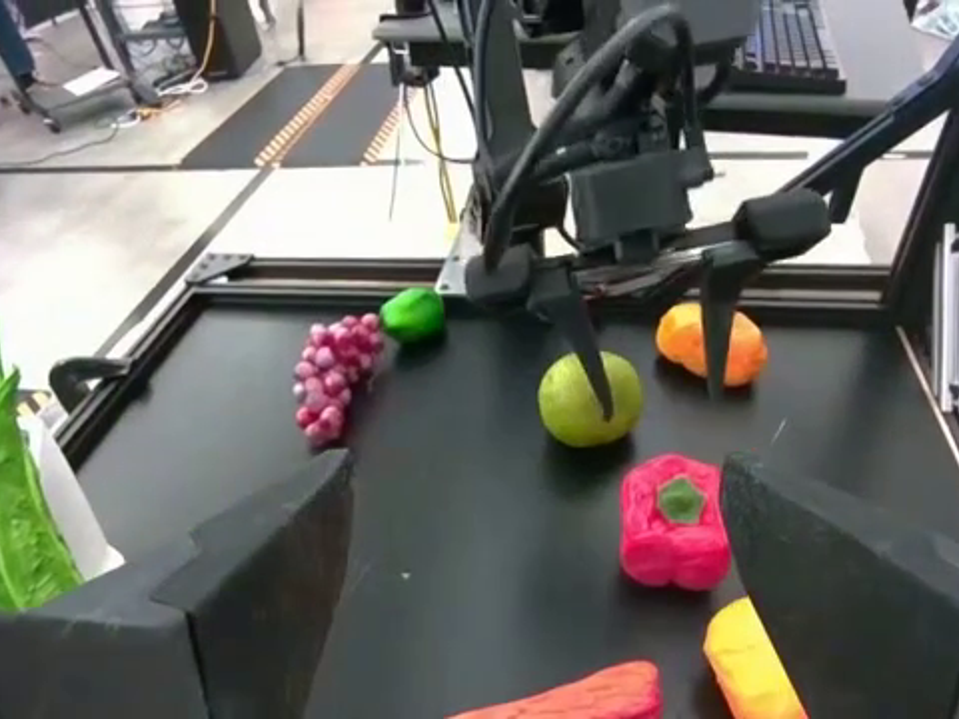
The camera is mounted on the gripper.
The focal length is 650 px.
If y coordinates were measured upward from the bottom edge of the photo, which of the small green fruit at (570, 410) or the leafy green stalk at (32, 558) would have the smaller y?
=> the leafy green stalk
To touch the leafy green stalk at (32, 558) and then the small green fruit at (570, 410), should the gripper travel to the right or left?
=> right
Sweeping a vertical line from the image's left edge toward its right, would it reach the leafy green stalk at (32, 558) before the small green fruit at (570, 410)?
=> yes
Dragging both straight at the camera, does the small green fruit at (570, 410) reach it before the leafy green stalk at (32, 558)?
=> no
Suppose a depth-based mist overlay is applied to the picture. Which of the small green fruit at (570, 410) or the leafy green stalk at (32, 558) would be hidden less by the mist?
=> the leafy green stalk
